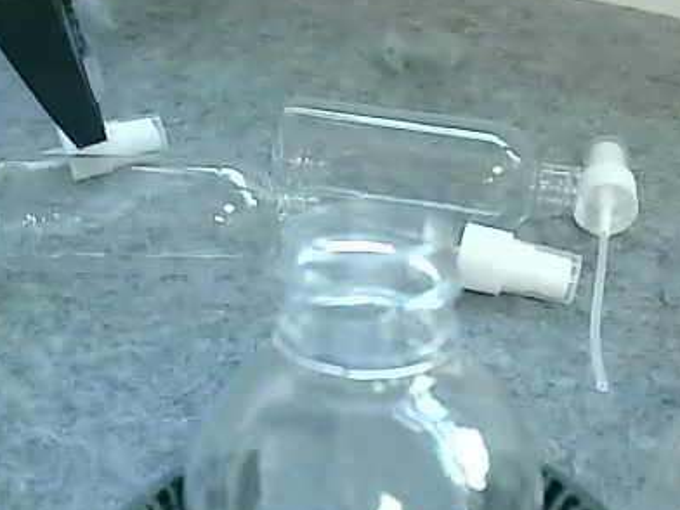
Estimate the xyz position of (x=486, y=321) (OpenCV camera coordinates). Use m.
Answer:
(0.050, 0.023, 0.265)

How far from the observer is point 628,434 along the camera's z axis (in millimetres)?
228

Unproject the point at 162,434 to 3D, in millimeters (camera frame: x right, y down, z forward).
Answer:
(-54, 54, 235)

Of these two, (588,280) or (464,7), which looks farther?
(464,7)

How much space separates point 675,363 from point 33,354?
21.0 centimetres

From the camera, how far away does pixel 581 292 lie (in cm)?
27.4

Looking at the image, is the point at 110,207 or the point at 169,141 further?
the point at 169,141

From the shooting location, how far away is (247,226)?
12.13 inches

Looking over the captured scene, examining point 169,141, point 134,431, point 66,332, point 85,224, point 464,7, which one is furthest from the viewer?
point 464,7

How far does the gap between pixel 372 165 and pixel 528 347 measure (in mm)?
108

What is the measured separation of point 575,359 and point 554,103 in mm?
158

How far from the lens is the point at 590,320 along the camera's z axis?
0.264 metres

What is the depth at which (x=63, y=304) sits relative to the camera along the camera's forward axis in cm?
27.9

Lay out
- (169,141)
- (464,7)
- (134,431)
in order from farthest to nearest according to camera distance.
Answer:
1. (464,7)
2. (169,141)
3. (134,431)

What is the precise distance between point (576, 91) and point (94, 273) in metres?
0.235

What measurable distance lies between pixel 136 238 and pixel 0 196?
0.219 ft

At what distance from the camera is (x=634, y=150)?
1.107ft

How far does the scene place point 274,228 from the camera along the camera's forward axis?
306mm

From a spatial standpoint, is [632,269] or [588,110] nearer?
[632,269]

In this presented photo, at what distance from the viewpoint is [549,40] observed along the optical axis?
0.411 meters

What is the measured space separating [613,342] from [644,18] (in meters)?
0.242

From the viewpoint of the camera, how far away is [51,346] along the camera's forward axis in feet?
0.868

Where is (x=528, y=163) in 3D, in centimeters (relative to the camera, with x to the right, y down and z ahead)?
(8.0, -3.8, 33.2)
